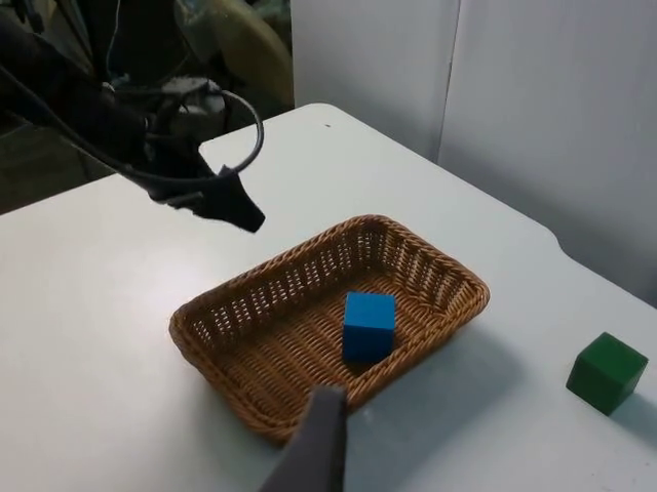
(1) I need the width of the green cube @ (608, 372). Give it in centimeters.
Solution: 6.6 centimeters
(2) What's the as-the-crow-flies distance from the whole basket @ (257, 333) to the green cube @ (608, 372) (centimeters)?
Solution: 35.6 centimeters
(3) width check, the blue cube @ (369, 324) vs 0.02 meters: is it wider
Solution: Yes
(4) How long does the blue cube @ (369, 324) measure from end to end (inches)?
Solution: 2.9 inches
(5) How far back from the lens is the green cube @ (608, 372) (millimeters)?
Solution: 605 millimeters
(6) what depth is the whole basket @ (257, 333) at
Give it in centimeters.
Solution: 68.5 centimeters
